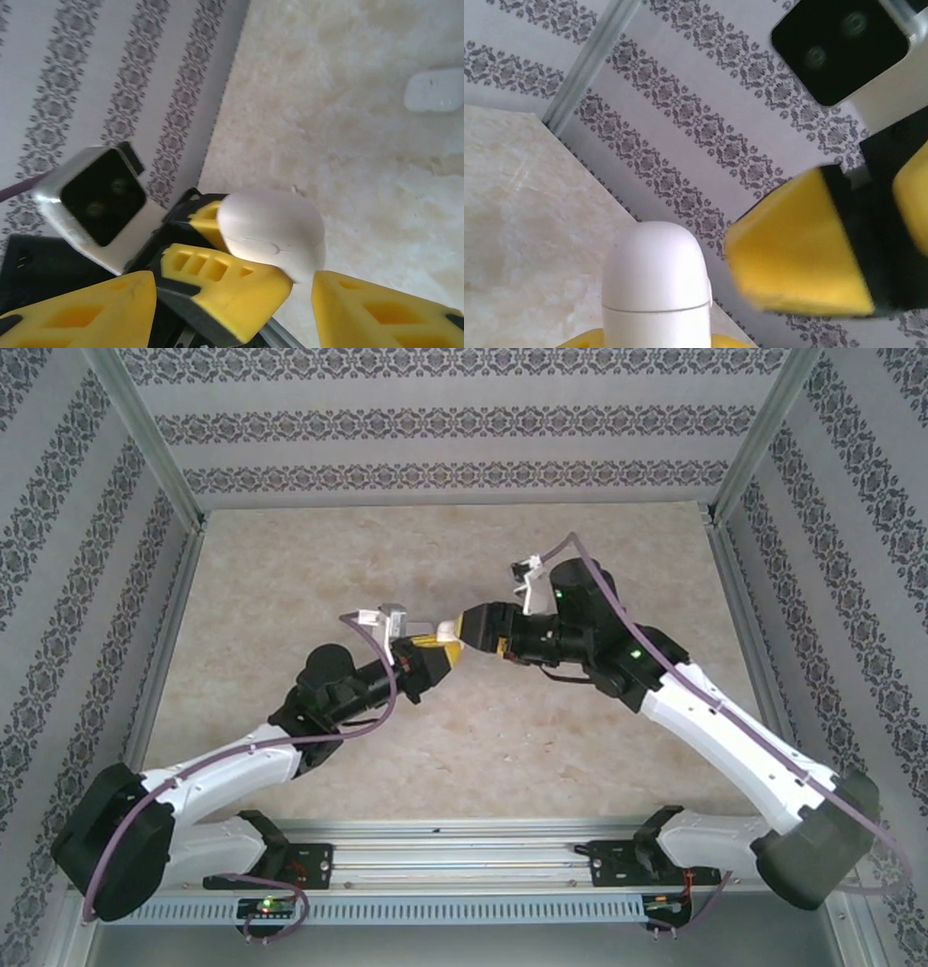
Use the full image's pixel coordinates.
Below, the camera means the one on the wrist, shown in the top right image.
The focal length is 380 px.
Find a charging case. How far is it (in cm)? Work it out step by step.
Location: (656, 302)
Endpoints: (604, 333), (710, 333)
Apparent size = 710 - 604 = 106 px
Actual size ≈ 1.9 cm
Depth = focal length × actual size / apparent size = 380 × 1.9 / 106 = 6.8 cm
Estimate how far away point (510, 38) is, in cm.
63.9
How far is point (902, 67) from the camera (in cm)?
13.5
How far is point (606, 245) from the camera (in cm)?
59.5
